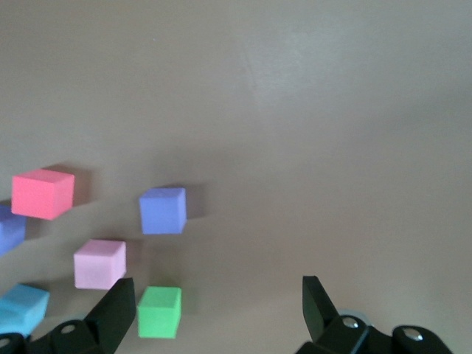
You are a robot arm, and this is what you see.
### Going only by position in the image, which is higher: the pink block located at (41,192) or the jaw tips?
the pink block located at (41,192)

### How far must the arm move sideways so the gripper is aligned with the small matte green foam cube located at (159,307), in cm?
11.8 cm to the left

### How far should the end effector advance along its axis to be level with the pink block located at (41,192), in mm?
270 mm

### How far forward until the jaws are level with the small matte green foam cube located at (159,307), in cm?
29.5 cm

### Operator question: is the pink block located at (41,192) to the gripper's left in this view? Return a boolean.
true

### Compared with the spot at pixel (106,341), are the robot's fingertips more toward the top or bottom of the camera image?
top

